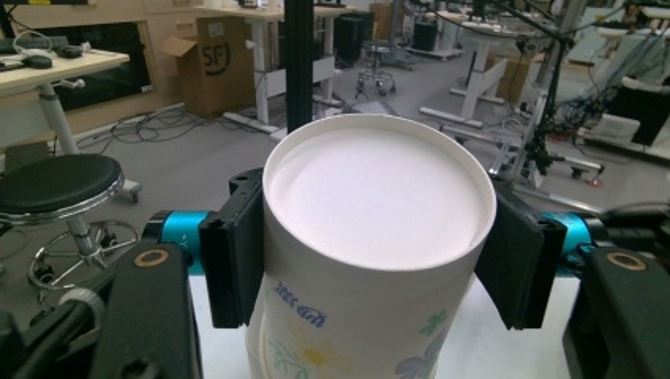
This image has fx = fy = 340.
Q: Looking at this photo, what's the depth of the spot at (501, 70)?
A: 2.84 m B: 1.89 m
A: A
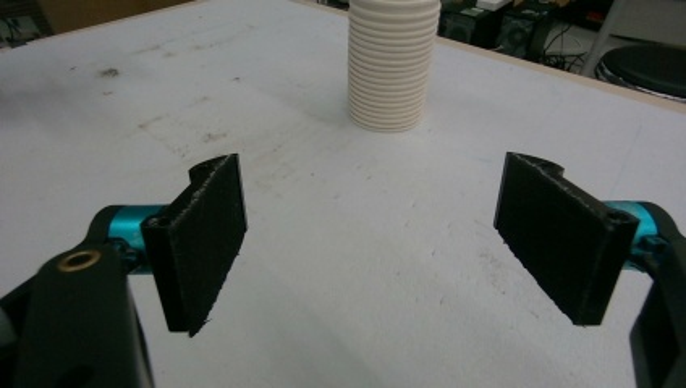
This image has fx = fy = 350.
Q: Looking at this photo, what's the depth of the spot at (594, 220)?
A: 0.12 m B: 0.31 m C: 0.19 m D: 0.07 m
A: D
